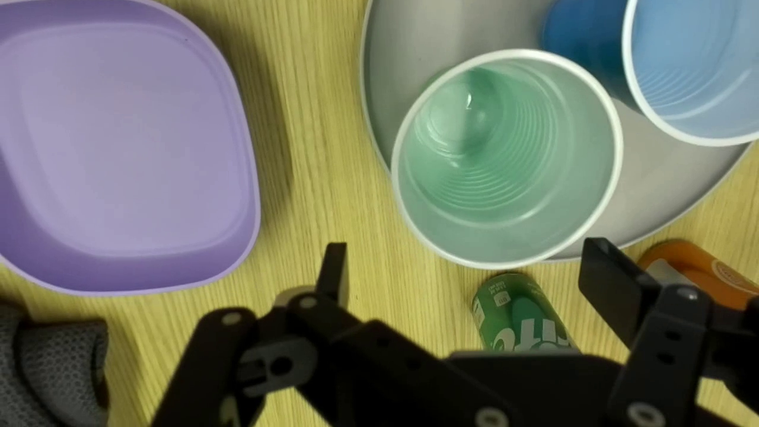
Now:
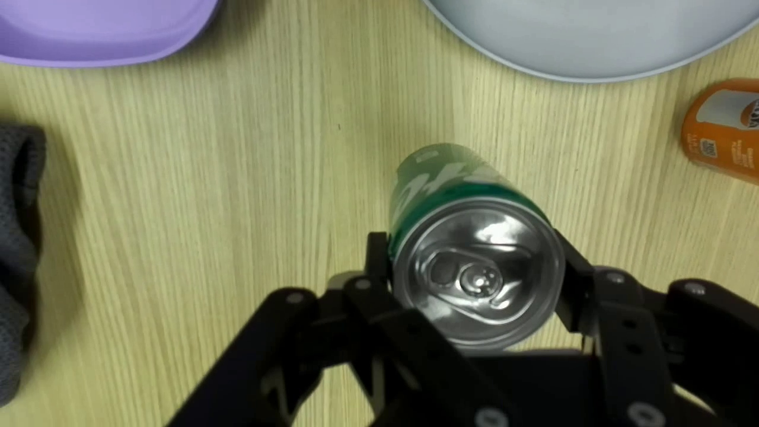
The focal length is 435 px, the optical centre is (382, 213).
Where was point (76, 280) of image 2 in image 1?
[141, 424]
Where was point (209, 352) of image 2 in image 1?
out of view
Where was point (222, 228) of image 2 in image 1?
hidden
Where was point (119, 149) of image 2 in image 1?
[171, 327]
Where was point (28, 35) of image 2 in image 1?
[89, 259]
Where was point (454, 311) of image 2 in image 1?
out of view
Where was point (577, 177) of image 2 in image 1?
hidden
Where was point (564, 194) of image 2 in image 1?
hidden
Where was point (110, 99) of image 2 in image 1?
[161, 292]
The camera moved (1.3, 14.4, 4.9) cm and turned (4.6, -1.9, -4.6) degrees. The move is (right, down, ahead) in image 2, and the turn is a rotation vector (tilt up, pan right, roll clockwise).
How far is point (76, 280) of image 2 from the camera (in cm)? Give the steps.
Match in image 1: (141, 424)
Lens distortion: small
Without the rotation = (141, 424) rotated by (-4.6, 1.9, 4.6) degrees = (132, 444)
Parallax in y = 444 − 280 = 164 px
Pixels from centre = 444 − 213 = 231 px
Depth = (focal length × move down − pixels from centre × move ahead) / parallax = (435 × 14.4 − 231 × 4.9) / 164 = (6264 − 1131.9) / 164 = 5132.1 / 164 = 31.3 cm
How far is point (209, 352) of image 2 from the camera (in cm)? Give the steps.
Match in image 1: out of view, so can't triangulate
Depth by eye ≈ 32.7 cm
